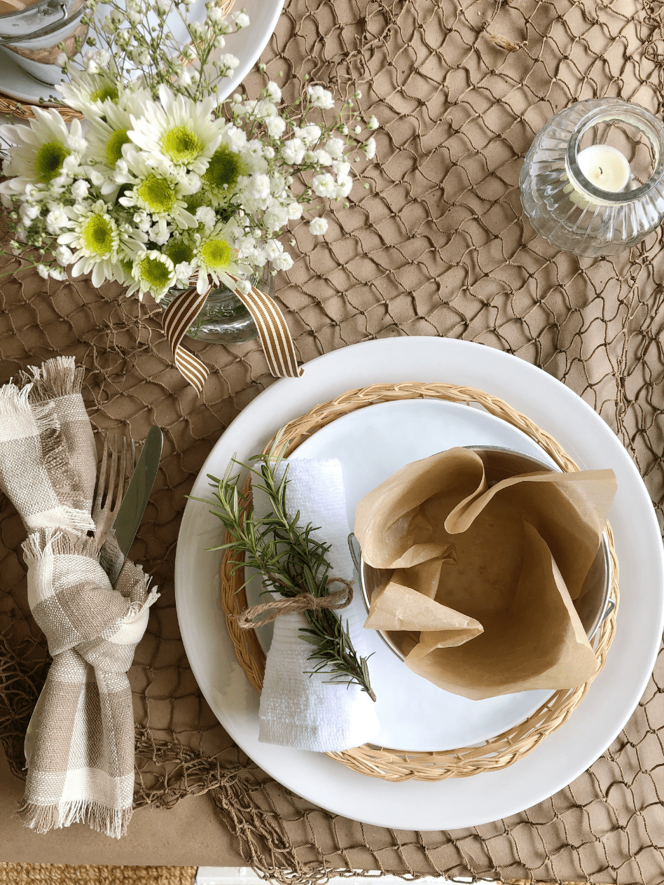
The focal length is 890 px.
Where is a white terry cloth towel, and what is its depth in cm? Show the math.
Pixel: (288, 652)
Opposite edges: (312, 748), (315, 461)
Span in the image = √((315 - 312)² + (748 - 461)²) = 287 px
Actual span ≈ 18.8 cm
Distance from the camera = focal length × actual span / span in the image = 890 × 18.8 / 287 = 58.3 cm
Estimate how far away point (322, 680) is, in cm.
58.1
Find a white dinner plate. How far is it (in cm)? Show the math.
Pixel: (366, 471)
Opposite edges: (396, 402), (436, 747)
Span in the image = √((436 - 396)² + (747 - 402)²) = 347 px
Actual span ≈ 24.2 cm
Distance from the camera = focal length × actual span / span in the image = 890 × 24.2 / 347 = 62.1 cm
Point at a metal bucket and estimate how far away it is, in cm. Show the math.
Pixel: (496, 472)
Opposite edges: (348, 540), (608, 556)
Span in the image = √((608 - 348)² + (556 - 540)²) = 260 px
Actual span ≈ 16.1 cm
Distance from the camera = focal length × actual span / span in the image = 890 × 16.1 / 260 = 55.1 cm
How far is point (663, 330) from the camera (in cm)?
69.7
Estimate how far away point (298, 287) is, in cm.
70.0
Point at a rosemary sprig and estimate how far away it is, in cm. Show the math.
Pixel: (288, 562)
Opposite edges: (232, 458), (372, 700)
Span in the image = √((372 - 232)² + (700 - 458)²) = 280 px
Actual span ≈ 18.4 cm
Distance from the camera = focal length × actual span / span in the image = 890 × 18.4 / 280 = 58.5 cm
